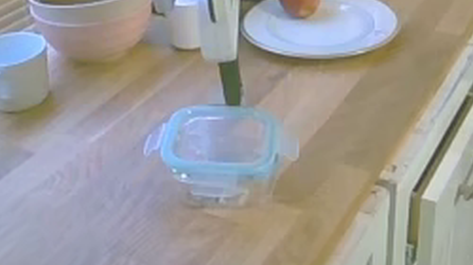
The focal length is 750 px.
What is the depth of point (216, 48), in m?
0.780
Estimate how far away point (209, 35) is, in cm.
77.6
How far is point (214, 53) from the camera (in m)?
0.783
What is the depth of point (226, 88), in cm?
90.0
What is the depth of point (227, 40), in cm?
77.7
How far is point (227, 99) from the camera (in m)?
0.910
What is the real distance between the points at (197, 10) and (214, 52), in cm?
4.8
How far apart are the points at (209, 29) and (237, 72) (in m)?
0.127
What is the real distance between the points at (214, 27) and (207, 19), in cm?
1.1
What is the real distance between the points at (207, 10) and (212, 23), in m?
0.015
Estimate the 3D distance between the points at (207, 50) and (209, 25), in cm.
2.7
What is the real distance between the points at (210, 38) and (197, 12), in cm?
3.1
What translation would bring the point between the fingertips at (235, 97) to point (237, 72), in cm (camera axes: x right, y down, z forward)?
0.2, -3.1, -3.1
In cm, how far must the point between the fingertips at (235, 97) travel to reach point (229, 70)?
4.7
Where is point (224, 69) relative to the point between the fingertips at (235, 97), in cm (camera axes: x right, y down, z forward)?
-1.4, -3.6, -3.3
